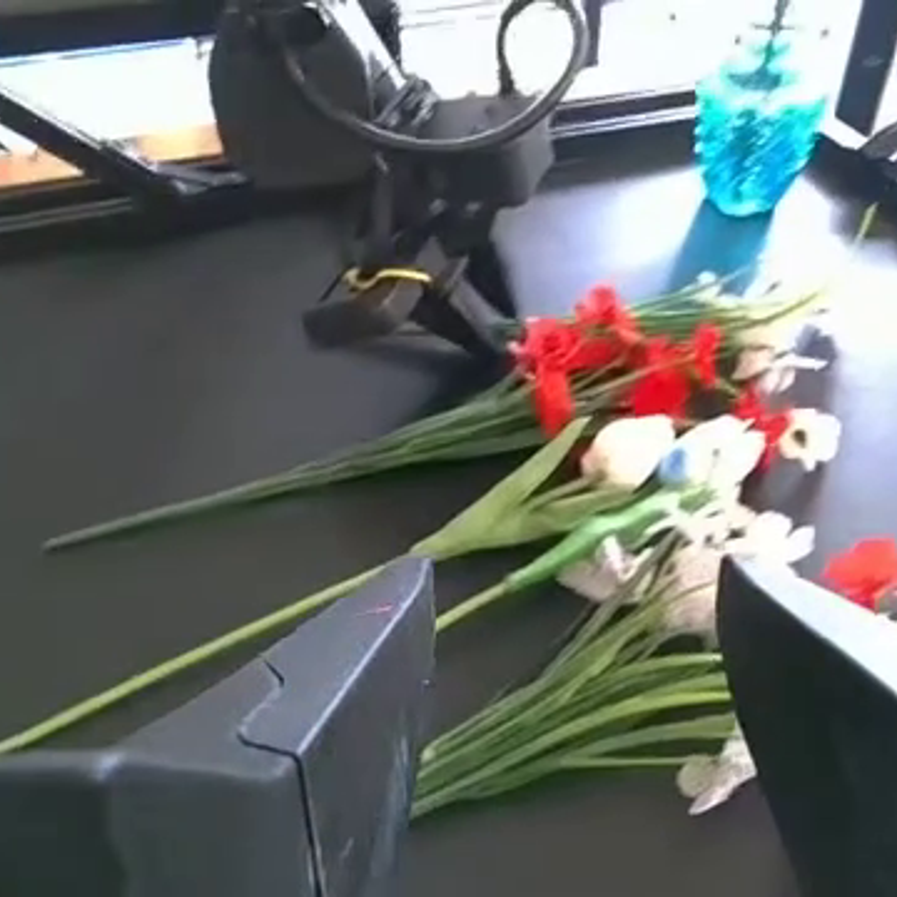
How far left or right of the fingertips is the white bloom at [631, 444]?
right: 4.3 cm
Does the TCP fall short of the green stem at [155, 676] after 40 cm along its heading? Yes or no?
no
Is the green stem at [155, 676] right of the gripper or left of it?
left
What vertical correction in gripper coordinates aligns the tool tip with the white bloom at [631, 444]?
down: 7.2 cm
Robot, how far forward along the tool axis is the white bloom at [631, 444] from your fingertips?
around 25.0 cm
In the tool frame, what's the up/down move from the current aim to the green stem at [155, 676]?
down: 13.8 cm
